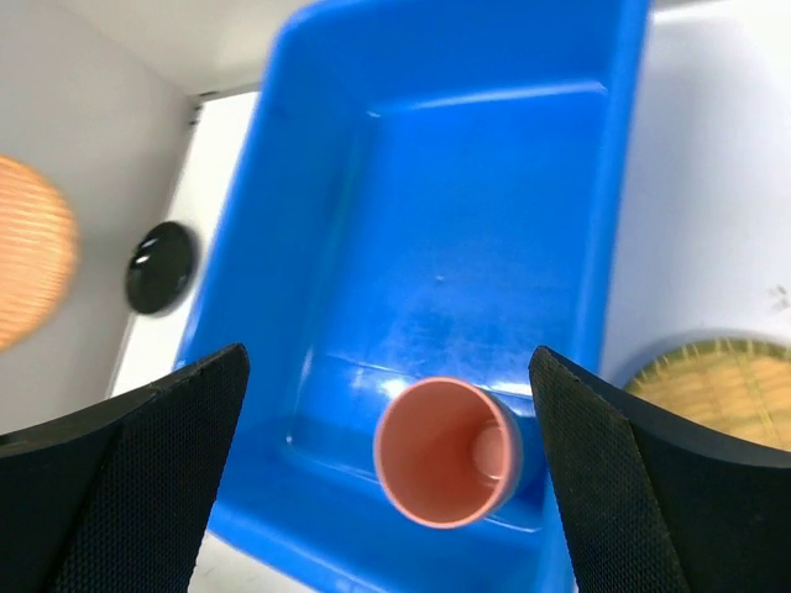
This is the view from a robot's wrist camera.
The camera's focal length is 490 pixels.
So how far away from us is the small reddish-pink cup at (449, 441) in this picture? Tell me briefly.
Estimated at 0.384m.

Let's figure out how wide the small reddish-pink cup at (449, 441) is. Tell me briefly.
0.089m wide.

